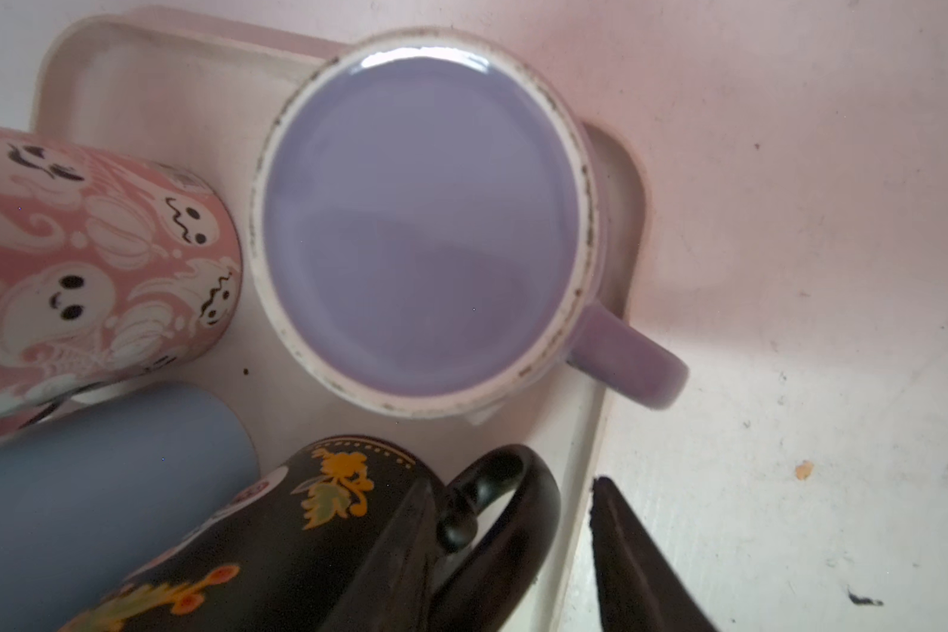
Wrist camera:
What's the camera depth reading for the tray at pixel column 142, row 95? Write "absent" for anything that's not in the picture.

Approximately 18 centimetres

Along the viewing direction, how far away is the black mug at pixel column 254, row 535? Write "absent" for anything that's not in the picture.

Approximately 11 centimetres

Locate a purple mug and estimate the distance from the camera (cm). Write "absent" for anything that's not in the picture.

column 421, row 218, 8 centimetres

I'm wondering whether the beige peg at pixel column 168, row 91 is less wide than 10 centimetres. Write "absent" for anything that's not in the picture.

absent

